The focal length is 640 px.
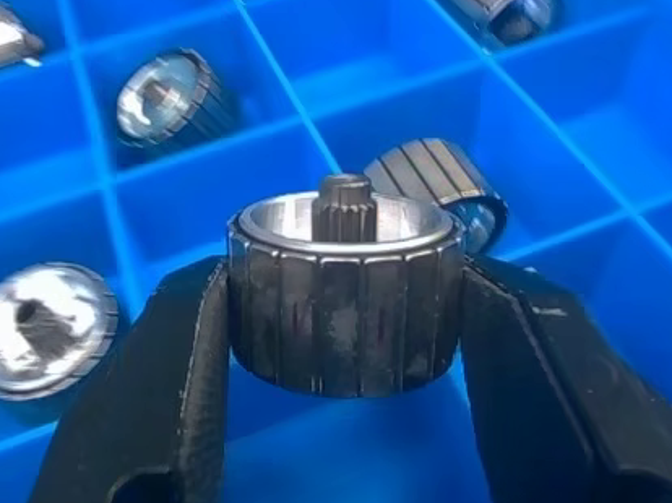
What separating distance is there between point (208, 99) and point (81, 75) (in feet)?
0.12

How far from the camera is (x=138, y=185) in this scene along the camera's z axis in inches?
5.98

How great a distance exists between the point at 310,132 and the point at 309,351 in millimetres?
74

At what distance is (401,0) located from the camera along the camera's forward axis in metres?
0.20

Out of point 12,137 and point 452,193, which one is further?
point 12,137

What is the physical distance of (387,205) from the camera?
0.382 ft

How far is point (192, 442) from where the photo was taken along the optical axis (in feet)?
0.21

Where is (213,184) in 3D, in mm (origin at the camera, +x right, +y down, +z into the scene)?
(-31, -17, 160)

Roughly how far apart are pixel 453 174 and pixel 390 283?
0.06m

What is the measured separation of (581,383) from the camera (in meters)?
0.07

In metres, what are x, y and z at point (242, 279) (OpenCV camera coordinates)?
(-0.014, 0.004, 0.097)

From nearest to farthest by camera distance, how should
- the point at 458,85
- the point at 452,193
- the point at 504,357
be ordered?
the point at 504,357, the point at 452,193, the point at 458,85

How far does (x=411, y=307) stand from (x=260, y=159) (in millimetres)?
80

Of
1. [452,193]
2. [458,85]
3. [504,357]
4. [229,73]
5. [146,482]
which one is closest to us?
[146,482]

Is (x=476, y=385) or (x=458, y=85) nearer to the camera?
(x=476, y=385)

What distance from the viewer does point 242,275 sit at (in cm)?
9.7

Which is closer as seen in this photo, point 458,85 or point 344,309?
point 344,309

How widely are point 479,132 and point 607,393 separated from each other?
0.12 meters

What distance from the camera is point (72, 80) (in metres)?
0.18

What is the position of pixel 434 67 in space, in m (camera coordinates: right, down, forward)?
(0.029, -0.055, 0.191)

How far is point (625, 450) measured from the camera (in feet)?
0.21

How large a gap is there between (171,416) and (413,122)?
4.83 inches

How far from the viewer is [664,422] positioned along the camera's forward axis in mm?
69
